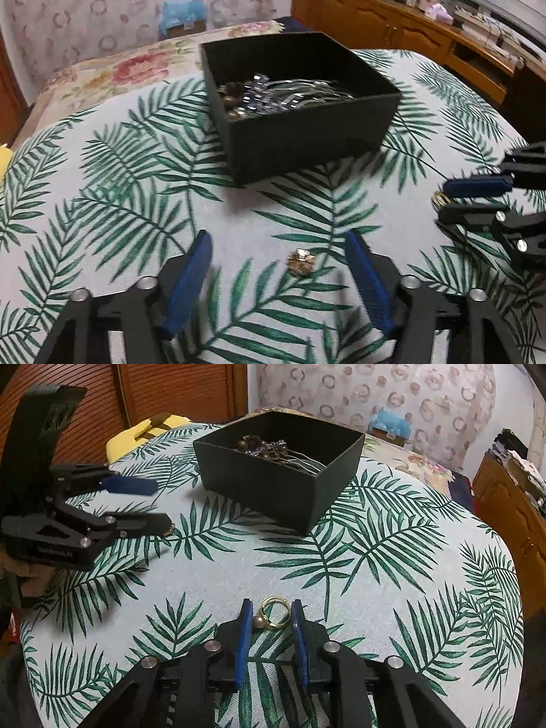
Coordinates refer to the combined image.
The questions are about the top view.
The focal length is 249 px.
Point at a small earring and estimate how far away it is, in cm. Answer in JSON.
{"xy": [301, 261], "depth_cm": 13.4}
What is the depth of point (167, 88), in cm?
24.2
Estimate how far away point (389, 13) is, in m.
1.153
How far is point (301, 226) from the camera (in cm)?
15.0
